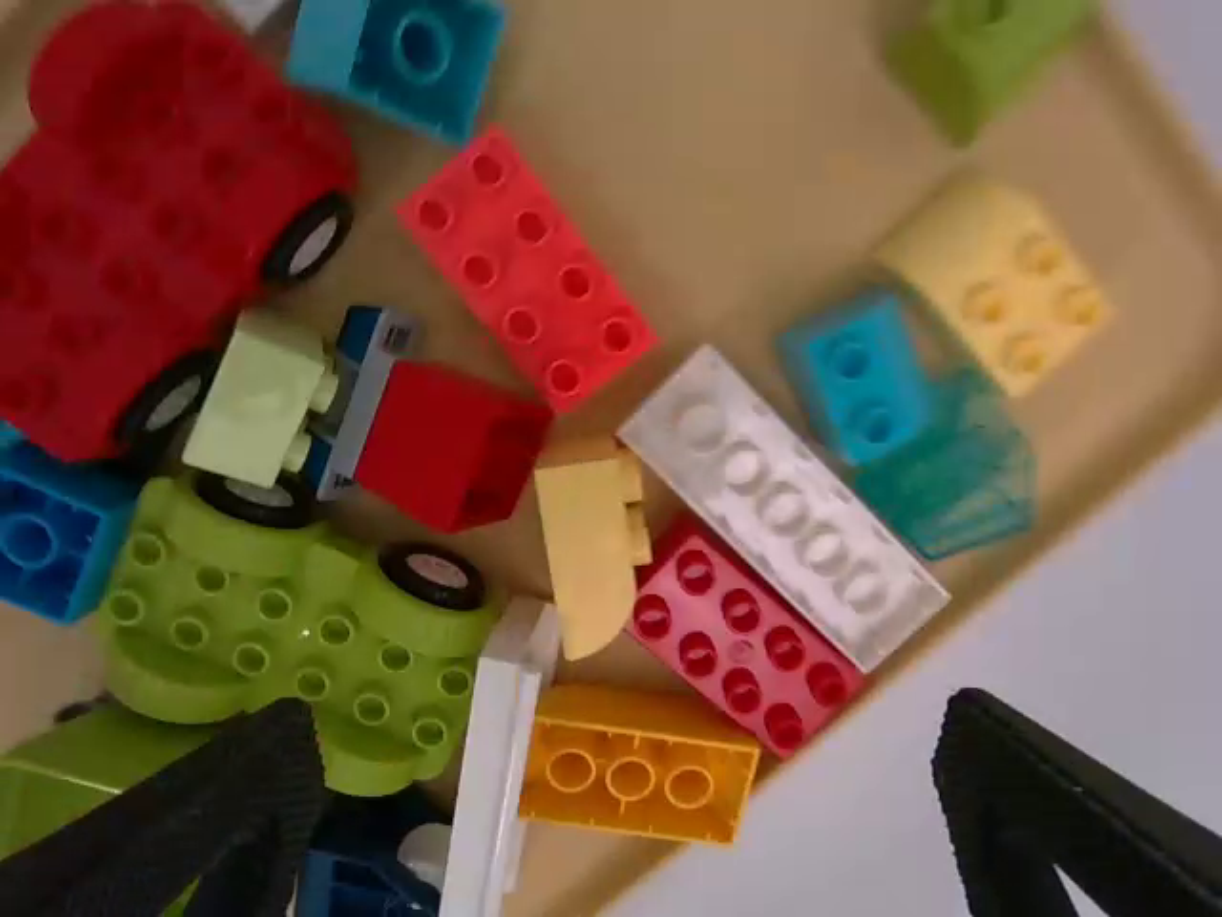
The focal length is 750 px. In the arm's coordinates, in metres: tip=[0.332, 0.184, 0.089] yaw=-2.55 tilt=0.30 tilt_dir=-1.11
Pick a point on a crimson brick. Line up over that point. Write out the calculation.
Crimson brick: at (739, 639)
Spot straight below the gripper: (616, 552)
Offset right in the picture ≈ 0.033 m
Offset up in the picture ≈ -0.028 m
Picture right, in the arm's axes = (cos(yaw), sin(yaw)) = (cos(-2.55), sin(-2.55)) = (-0.830, -0.558)
Picture up, in the arm's axes = (-sin(yaw), cos(yaw)) = (0.558, -0.830)
Move = offset right * picture right + offset up * picture up = 0.033 * (-0.830, -0.558) + (-0.028) * (0.558, -0.830) = (-0.043, 0.005) m
Target = tip + move = (0.332, 0.184) + (-0.043, 0.005) = (0.289, 0.189) m
Distance to move = sqrt((-0.043)^2 + 0.005^2) = 0.043 m
Already lined up (within 0.02 m)? 0.043 >= 0.02, so no
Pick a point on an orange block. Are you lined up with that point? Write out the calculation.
Orange block: at (642, 768)
Spot straight below the gripper: (616, 552)
Offset right in the picture ≈ 0.007 m
Offset up in the picture ≈ -0.066 m
Picture right, in the arm's axes = (cos(yaw), sin(yaw)) = (cos(-2.55), sin(-2.55)) = (-0.830, -0.558)
Picture up, in the arm's axes = (-sin(yaw), cos(yaw)) = (0.558, -0.830)
Move = offset right * picture right + offset up * picture up = 0.007 * (-0.830, -0.558) + (-0.066) * (0.558, -0.830) = (-0.043, 0.051) m
Target = tip + move = (0.332, 0.184) + (-0.043, 0.051) = (0.289, 0.235) m
Distance to move = sqrt((-0.043)^2 + 0.051^2) = 0.067 m
Lined up (within 0.02 m)? 0.067 >= 0.02, so no
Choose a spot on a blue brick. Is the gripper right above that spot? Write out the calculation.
Blue brick: at (854, 375)
Spot straight below the gripper: (616, 552)
Offset right in the picture ≈ 0.057 m
Offset up in the picture ≈ 0.041 m
Picture right, in the arm's axes = (cos(yaw), sin(yaw)) = (cos(-2.55), sin(-2.55)) = (-0.830, -0.558)
Picture up, in the arm's axes = (-sin(yaw), cos(yaw)) = (0.558, -0.830)
Move = offset right * picture right + offset up * picture up = 0.057 * (-0.830, -0.558) + 0.041 * (0.558, -0.830) = (-0.024, -0.066) m
Target = tip + move = (0.332, 0.184) + (-0.024, -0.066) = (0.308, 0.118) m
Distance to move = sqrt((-0.024)^2 + (-0.066)^2) = 0.070 m
Lined up (within 0.02 m)? 0.070 >= 0.02, so no
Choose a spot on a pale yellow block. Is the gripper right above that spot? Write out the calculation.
Pale yellow block: at (995, 277)
Spot straight below the gripper: (616, 552)
Offset right in the picture ≈ 0.094 m
Offset up in the picture ≈ 0.065 m
Picture right, in the arm's axes = (cos(yaw), sin(yaw)) = (cos(-2.55), sin(-2.55)) = (-0.830, -0.558)
Picture up, in the arm's axes = (-sin(yaw), cos(yaw)) = (0.558, -0.830)
Move = offset right * picture right + offset up * picture up = 0.094 * (-0.830, -0.558) + 0.065 * (0.558, -0.830) = (-0.042, -0.106) m
Target = tip + move = (0.332, 0.184) + (-0.042, -0.106) = (0.290, 0.078) m
Distance to move = sqrt((-0.042)^2 + (-0.106)^2) = 0.114 m
Lined up (within 0.02 m)? 0.114 >= 0.02, so no
